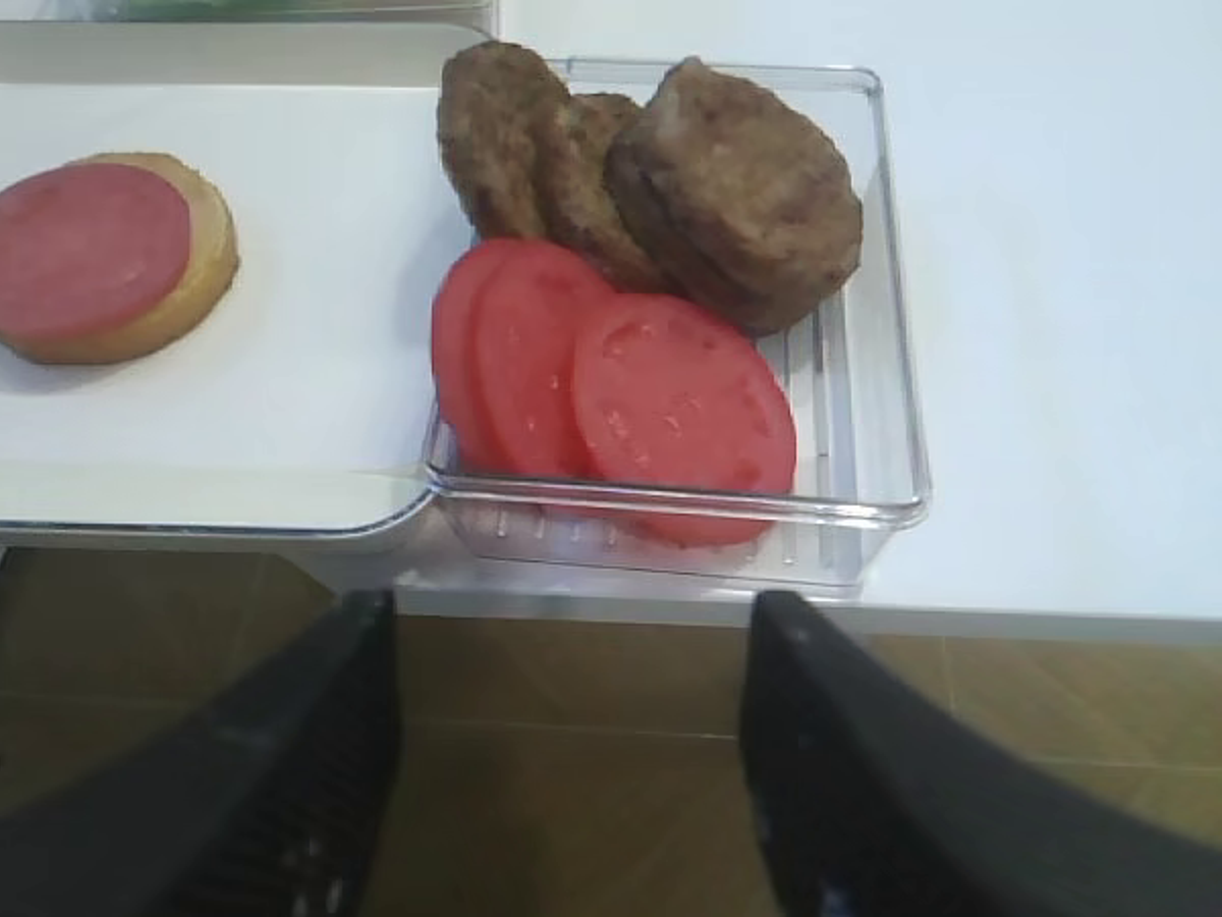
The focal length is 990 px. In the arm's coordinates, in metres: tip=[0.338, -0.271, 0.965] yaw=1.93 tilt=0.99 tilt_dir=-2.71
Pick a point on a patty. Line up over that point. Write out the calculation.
Patty: at (500, 86)
Going straight down, the gripper lands at: (632, 905)
Offset right in the image ≈ -0.033 m
Offset up in the image ≈ 0.231 m
Image right, in the arm's axes = (cos(yaw), sin(yaw)) = (cos(1.93), sin(1.93)) = (-0.352, 0.936)
Image up, in the arm's axes = (-sin(yaw), cos(yaw)) = (-0.936, -0.352)
Move = offset right × image right + offset up × image up = -0.033 × (-0.352, 0.936) + 0.231 × (-0.936, -0.352) = (-0.205, -0.112) m
New position = tip + move = (0.338, -0.271) + (-0.205, -0.112) = (0.133, -0.383) m
Length of the move = √((-0.205)² + (-0.112)²) = 0.234 m
Lined up before moving (within 0.02 m)? 0.234 ≥ 0.02, so no
